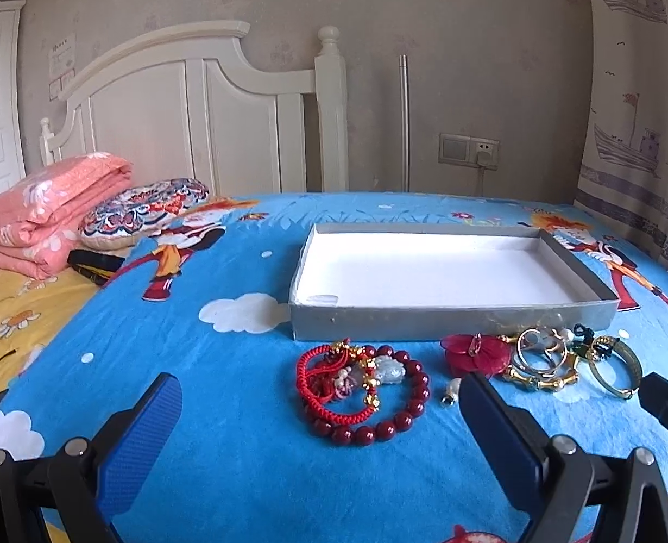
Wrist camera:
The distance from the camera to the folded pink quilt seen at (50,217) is 72 centimeters.
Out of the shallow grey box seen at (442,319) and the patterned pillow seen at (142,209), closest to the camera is the shallow grey box.
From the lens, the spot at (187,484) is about 14 centimeters away.
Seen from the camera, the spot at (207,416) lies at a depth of 18 centimeters.
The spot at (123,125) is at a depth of 101 centimeters.
